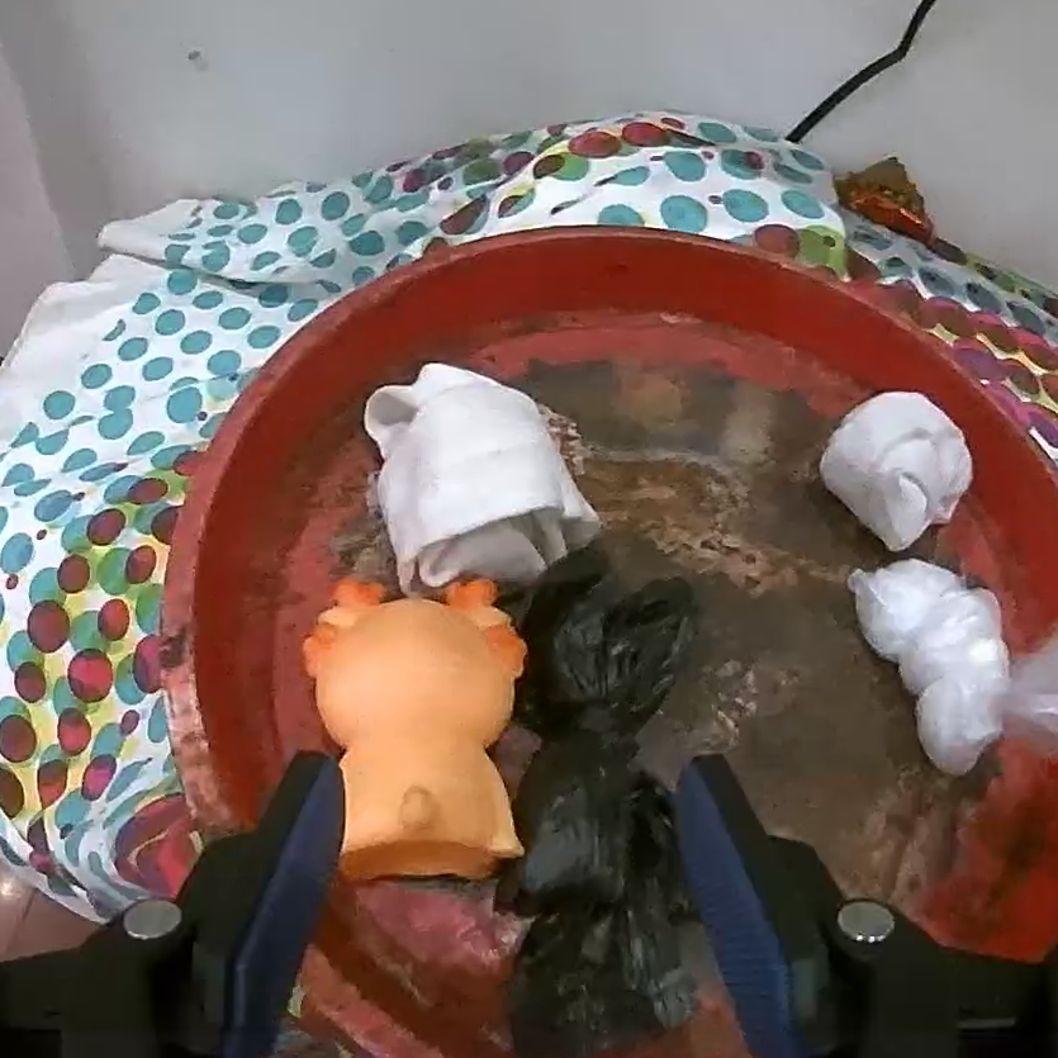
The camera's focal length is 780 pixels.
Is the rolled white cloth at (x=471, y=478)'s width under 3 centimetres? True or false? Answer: false
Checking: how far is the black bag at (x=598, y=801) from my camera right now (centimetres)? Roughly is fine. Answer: 18 centimetres
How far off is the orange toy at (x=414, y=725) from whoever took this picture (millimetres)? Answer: 183 millimetres
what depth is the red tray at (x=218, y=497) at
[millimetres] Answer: 217 millimetres
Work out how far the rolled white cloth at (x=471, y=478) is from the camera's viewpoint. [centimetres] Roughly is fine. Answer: 21 centimetres
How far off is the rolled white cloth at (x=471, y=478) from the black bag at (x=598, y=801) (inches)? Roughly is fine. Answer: 4 inches
